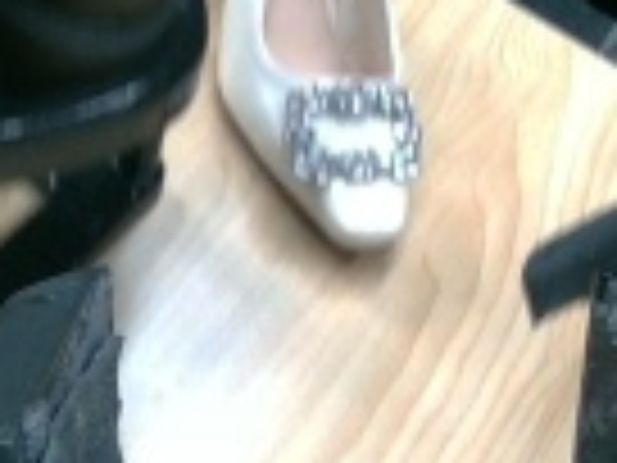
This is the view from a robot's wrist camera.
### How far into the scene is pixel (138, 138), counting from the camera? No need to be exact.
Approximately 30 cm.

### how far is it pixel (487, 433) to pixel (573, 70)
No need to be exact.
Around 24 cm, point to point.

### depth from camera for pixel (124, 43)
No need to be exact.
Estimated at 28 cm.

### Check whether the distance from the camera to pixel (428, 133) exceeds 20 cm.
Yes

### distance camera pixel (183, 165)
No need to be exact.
43 cm from the camera.

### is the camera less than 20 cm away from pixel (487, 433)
No

